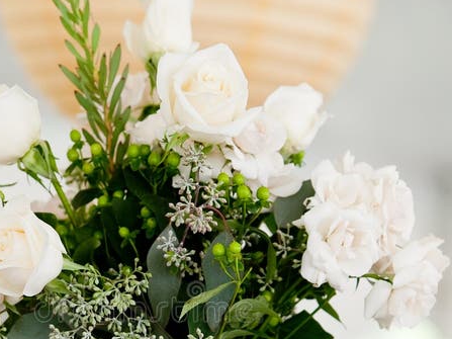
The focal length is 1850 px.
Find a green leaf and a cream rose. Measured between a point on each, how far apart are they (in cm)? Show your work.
Green leaf: at (162, 279), depth ≈ 118.4 cm
Cream rose: at (10, 252), depth ≈ 111.6 cm
Gap in the image plane ≈ 9.3 cm
Depth gap = 118.4 - 111.6 = 6.8 cm
Distance = sqrt(gap in the image plane^2 + depth gap^2) = sqrt(9.3^2 + 6.8^2) = 11.5 cm
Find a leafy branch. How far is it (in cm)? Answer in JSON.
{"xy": [80, 34], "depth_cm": 125.0}
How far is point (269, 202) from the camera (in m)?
1.23
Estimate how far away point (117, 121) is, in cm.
125.9
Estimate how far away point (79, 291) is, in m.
1.16
